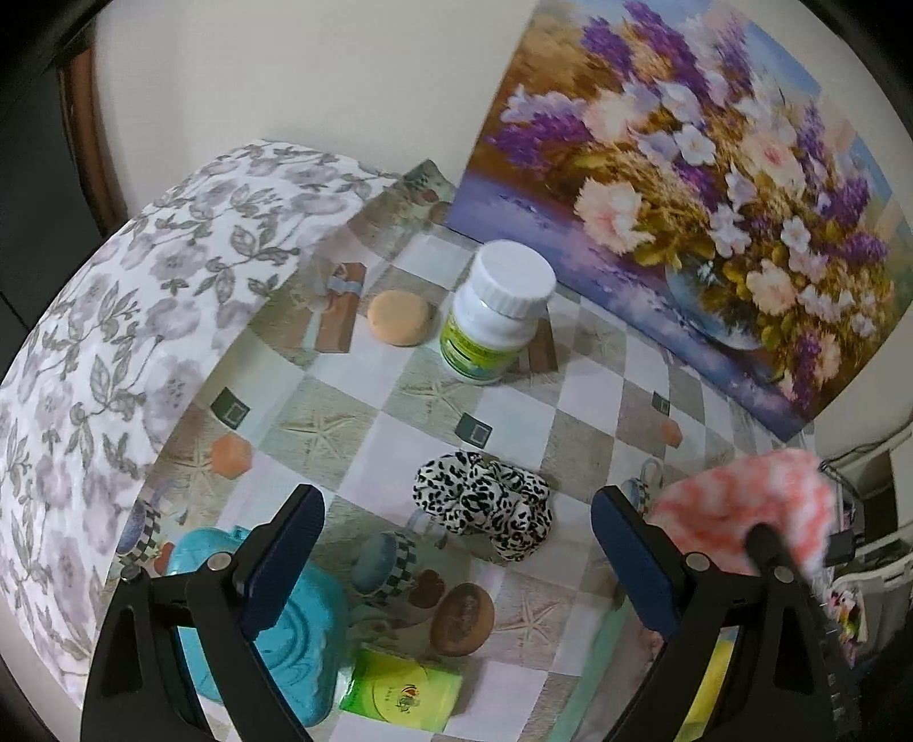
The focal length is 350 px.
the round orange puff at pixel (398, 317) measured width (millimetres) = 53
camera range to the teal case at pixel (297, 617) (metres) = 0.103
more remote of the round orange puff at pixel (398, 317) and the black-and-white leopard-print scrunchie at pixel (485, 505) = round orange puff
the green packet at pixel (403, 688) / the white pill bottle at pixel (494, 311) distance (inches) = 9.0
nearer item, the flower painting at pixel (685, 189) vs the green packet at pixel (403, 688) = green packet
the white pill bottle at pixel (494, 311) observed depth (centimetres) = 20.0
